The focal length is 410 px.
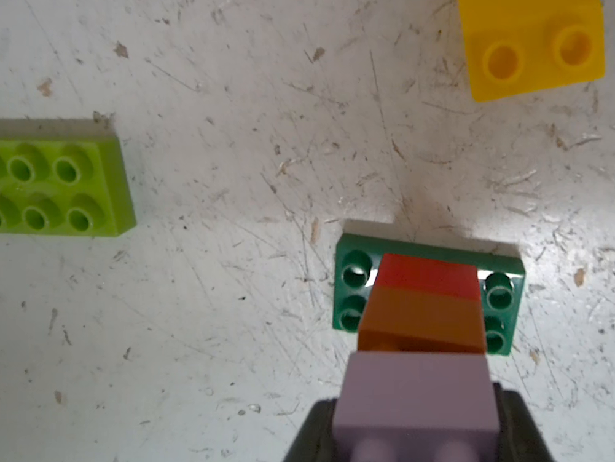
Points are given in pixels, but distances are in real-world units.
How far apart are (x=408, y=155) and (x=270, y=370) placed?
0.328 ft

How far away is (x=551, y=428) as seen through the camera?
15.3cm

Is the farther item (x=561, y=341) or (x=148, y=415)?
(x=148, y=415)

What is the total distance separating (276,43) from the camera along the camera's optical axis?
0.135 m

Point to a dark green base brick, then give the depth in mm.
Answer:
[352, 288], 145 mm

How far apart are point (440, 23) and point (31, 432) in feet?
0.782

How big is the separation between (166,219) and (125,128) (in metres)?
0.033

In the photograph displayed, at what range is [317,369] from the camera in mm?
174

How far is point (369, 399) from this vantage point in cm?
8.0

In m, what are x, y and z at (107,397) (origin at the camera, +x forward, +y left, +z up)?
(0.209, 0.080, -0.064)

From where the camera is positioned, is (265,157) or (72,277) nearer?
(265,157)

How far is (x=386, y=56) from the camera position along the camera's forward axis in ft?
0.411

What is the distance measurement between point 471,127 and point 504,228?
0.115 feet

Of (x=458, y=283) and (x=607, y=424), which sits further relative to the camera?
(x=607, y=424)

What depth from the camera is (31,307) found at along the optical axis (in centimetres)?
20.2

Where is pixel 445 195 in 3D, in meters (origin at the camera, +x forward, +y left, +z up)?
(0.135, -0.048, 0.011)

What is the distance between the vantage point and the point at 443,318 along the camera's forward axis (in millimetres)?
103

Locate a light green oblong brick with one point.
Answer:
(27, 190)

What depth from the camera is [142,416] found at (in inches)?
8.16
